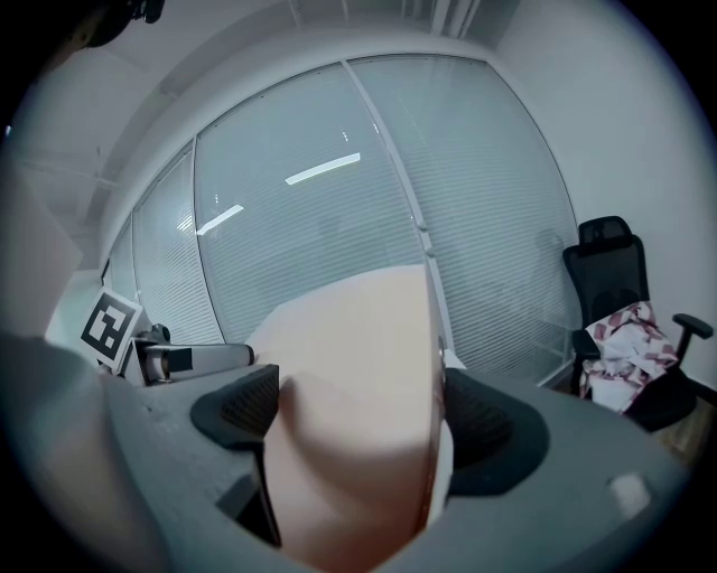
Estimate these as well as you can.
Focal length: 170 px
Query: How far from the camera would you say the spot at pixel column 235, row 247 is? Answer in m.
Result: ~0.697 meters
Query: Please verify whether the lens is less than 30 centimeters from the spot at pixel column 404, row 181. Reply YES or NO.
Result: NO
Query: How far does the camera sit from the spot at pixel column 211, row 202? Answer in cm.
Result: ~68.4 centimeters
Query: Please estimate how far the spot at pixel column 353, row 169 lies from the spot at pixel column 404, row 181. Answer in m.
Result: ~0.222 meters
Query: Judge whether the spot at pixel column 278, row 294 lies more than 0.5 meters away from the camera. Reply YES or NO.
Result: YES
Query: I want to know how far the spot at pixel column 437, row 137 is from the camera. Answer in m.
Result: ~0.586 meters
